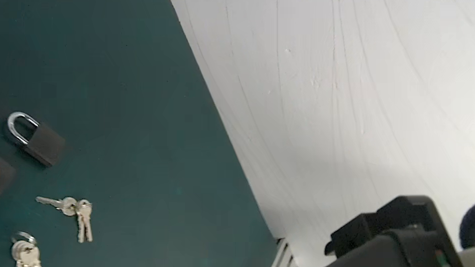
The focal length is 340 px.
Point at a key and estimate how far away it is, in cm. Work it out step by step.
Position in the image: (84, 207)
Edge pixels: (83, 199), (84, 238)
Size in pixels = sqrt((84 - 83)^2 + (238 - 199)^2) = 39 px
Real size ≈ 3.7 cm
Distance = focal length * real size / size in pixels = 340 * 3.7 / 39 = 32.3 cm
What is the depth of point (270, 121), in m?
0.680
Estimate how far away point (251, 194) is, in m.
0.671
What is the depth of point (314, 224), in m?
0.712
